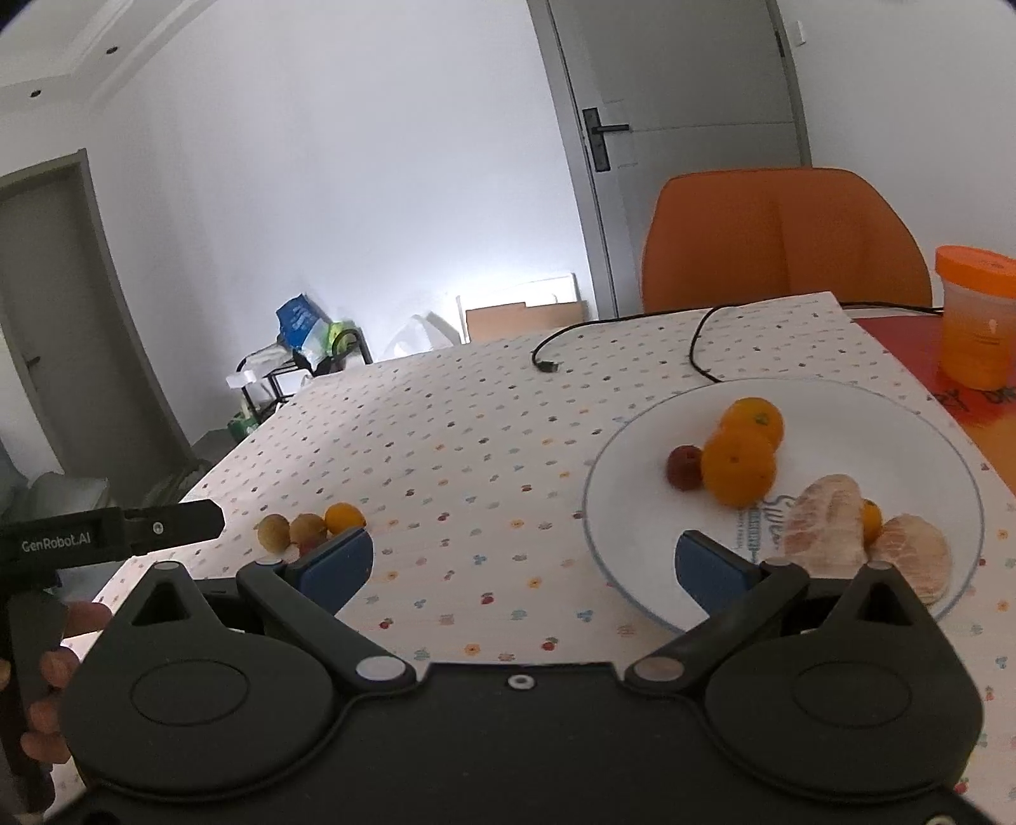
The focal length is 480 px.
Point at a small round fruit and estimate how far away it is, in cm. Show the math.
Location: (685, 468)
Endpoints: (681, 445), (684, 491)
Size in the image = √((684 - 681)² + (491 - 445)²) = 46 px
Physical size ≈ 2.6 cm
Distance = focal length × physical size / size in the image = 480 × 2.6 / 46 = 27.1 cm
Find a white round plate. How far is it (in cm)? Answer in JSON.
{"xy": [889, 418], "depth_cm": 21.6}
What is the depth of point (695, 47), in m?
1.15
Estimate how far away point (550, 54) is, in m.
1.25
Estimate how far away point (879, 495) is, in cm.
20.1
